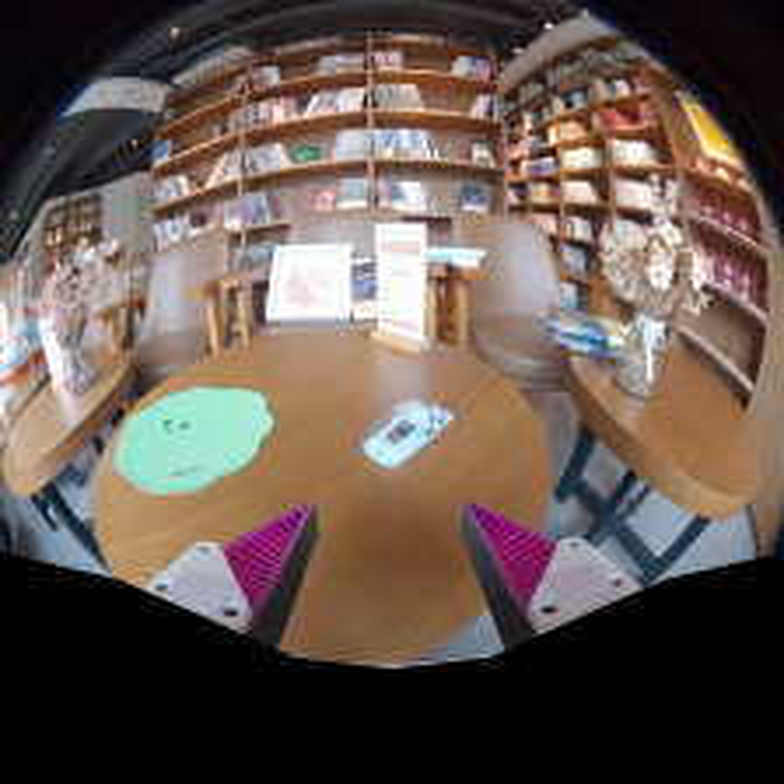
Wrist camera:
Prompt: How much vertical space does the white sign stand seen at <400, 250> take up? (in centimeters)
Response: Approx. 20.4 cm

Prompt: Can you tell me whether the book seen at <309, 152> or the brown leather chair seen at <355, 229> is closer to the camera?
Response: The brown leather chair

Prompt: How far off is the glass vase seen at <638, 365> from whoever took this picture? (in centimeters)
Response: Approx. 38.3 cm

